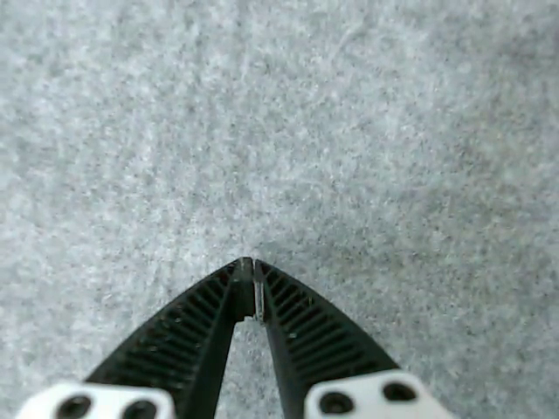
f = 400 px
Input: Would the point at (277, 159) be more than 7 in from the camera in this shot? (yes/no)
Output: no
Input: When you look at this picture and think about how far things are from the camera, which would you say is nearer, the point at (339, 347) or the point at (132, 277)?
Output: the point at (339, 347)
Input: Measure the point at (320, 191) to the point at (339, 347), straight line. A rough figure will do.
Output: roughly 2 in
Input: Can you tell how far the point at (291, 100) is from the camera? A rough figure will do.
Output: roughly 5 in
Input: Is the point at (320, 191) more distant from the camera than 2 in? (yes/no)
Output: yes
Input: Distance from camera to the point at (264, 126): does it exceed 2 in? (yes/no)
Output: yes
